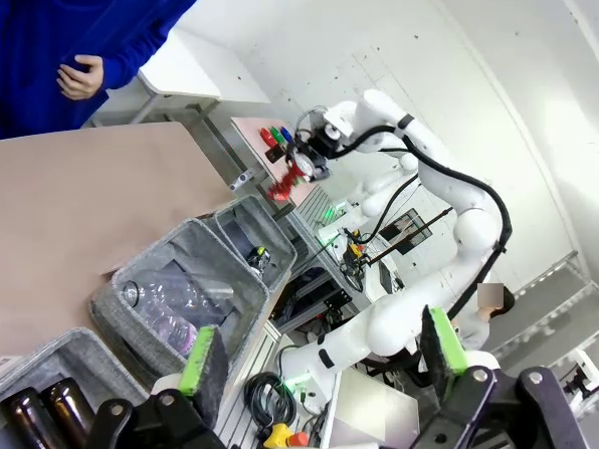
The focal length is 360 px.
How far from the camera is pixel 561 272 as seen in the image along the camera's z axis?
2.977m

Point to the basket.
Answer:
(240, 217)

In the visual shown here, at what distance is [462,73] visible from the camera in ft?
8.860

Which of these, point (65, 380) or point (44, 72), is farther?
point (44, 72)

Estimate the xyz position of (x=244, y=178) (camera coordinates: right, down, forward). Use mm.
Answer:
(-297, -251, 1949)

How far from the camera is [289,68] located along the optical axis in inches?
123.06

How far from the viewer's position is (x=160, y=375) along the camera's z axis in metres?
0.453

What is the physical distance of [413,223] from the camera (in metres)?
2.570

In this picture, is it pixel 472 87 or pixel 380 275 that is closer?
pixel 380 275

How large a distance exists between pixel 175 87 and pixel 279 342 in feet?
3.090

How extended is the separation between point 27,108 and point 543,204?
3537mm

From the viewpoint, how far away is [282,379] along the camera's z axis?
0.939 m

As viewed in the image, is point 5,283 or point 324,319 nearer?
point 5,283

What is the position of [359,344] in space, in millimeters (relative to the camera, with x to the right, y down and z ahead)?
(154, 308, 897)

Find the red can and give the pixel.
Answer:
(282, 187)

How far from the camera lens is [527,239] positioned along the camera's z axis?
115.23 inches

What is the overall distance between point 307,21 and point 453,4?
4.260ft

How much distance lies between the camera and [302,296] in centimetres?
254.4

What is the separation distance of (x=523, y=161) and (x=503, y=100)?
559 millimetres
